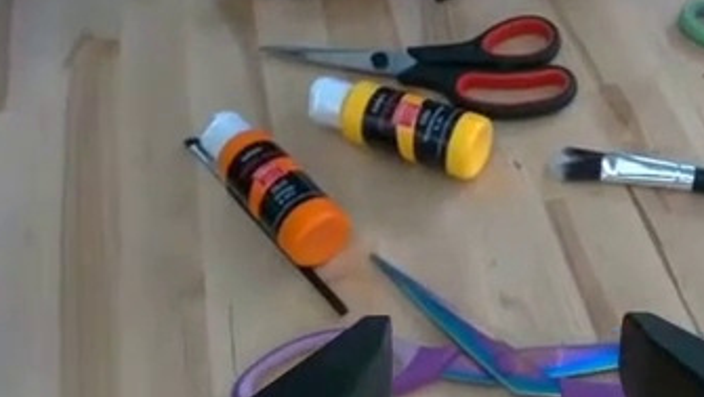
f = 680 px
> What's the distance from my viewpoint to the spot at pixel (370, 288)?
about 33.9 centimetres
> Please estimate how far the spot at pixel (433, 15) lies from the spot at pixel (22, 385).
about 30.4 centimetres
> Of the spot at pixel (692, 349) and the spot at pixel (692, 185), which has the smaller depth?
the spot at pixel (692, 349)
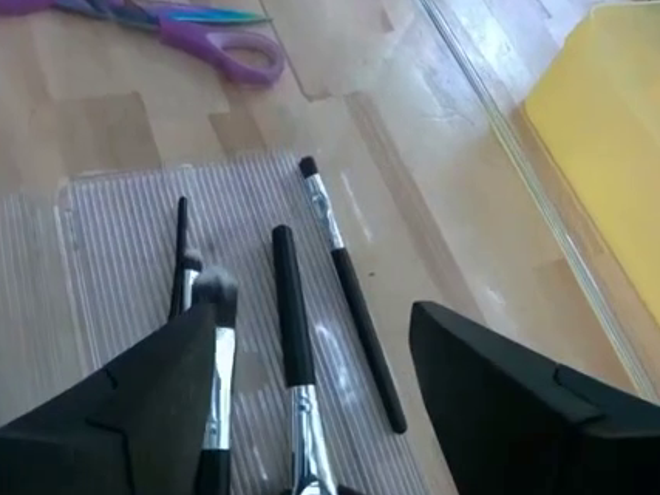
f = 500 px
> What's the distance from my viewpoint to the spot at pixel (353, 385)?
about 22.0 centimetres
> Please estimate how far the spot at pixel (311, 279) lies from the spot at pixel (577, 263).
about 16.1 centimetres
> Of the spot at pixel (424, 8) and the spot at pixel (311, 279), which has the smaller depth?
the spot at pixel (311, 279)
